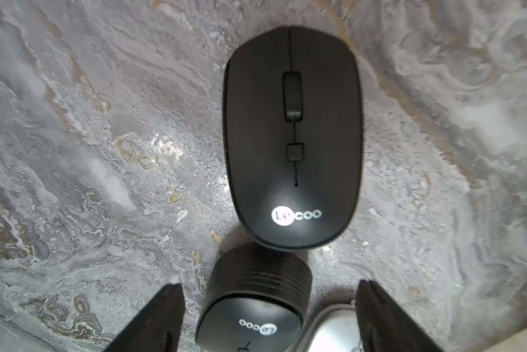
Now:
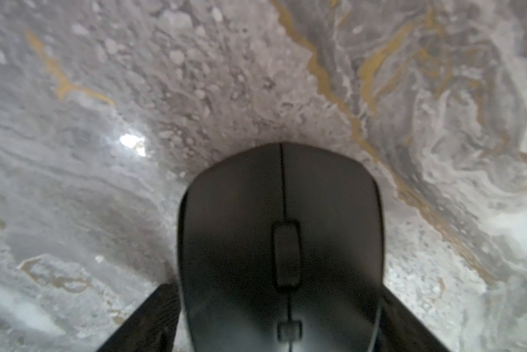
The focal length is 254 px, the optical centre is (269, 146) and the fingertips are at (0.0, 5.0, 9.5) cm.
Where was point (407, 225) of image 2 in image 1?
[389, 115]
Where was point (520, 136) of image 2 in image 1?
[468, 32]
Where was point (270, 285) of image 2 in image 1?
[282, 117]
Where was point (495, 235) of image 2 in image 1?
[467, 129]
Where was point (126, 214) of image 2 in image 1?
[185, 99]
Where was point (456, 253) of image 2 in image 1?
[435, 146]
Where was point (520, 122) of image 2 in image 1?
[465, 21]
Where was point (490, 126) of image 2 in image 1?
[442, 24]
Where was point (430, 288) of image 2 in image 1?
[417, 182]
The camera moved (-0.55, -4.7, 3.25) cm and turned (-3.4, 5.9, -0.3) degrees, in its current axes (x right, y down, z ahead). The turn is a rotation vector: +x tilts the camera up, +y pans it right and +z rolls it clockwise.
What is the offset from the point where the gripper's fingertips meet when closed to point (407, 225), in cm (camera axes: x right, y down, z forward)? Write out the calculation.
In image 1: (389, 115)
Lens distortion: small
Without the rotation = (389, 115) rotated by (3.4, -5.9, 0.3) degrees = (359, 102)
Parallax in y = 102 - 225 = -123 px
Pixels from centre = 102 - 146 = -44 px
Depth = (focal length × move down - pixels from centre × move ahead) / parallax = (254 × (-4.7) - (-44) × 3.25) / (-123) = (-1193.8 - (-143)) / (-123) = -1050.8 / (-123) = 8.5 cm
Right of the camera ≈ 4.7 cm
Down from the camera ≈ 2.5 cm
From the fingertips = (right, down, depth) - fingertips = (4.7, 2.5, 8.5) - (0.0, 5.0, 9.5) = (4.7, -2.5, -1.0) cm
Between the fingers? no
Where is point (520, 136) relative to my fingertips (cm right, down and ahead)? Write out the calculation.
In image 1: (468, 32)
Lens distortion: small, but non-square pixels can throw off triangulation
Depth ≈ 7.8 cm
Right of the camera = (x - centre x) × depth / focal length = (520 - 269) × 7.8 / 254 = 7.7 cm
Down from the camera = (y - centre y) × depth / focal length = (136 - 146) × 7.8 / 254 = -0.3 cm
From the fingertips = (right, down, depth) - fingertips = (7.7, -0.3, 7.8) - (0.0, 5.0, 9.5) = (7.7, -5.3, -1.7) cm
Between the fingers? no
